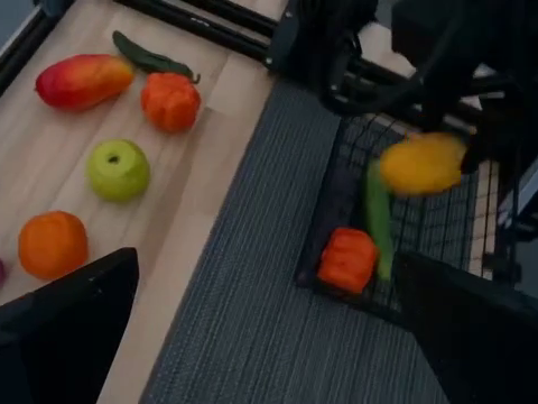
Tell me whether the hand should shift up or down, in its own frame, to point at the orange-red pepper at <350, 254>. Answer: The gripper should go down.
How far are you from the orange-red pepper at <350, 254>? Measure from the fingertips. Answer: Something like 331 millimetres.
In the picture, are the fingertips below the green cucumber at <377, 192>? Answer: Yes.
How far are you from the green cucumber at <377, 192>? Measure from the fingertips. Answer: Something like 421 millimetres.
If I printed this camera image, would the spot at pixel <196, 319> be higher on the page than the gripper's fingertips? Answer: No.
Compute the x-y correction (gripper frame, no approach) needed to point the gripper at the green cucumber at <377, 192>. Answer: Move the gripper 175 millimetres to the right and 95 millimetres down.
